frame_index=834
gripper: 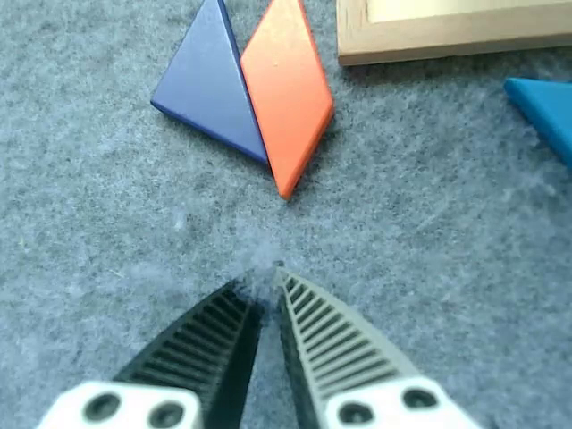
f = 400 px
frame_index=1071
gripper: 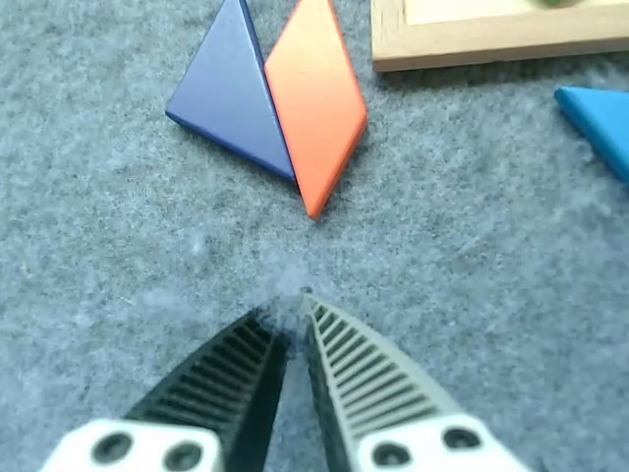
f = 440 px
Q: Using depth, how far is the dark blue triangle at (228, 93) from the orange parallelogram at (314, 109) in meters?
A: 0.028 metres
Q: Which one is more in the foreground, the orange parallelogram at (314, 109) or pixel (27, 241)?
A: the orange parallelogram at (314, 109)
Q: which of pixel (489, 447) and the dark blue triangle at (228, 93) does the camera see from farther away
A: the dark blue triangle at (228, 93)
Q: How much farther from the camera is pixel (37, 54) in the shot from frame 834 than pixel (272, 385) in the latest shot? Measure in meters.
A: 0.051 metres
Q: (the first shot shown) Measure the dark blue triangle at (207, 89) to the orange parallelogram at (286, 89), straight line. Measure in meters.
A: 0.027 metres
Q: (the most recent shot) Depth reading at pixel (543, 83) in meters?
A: 0.131 metres
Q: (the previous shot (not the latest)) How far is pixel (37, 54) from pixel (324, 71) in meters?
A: 0.114 metres
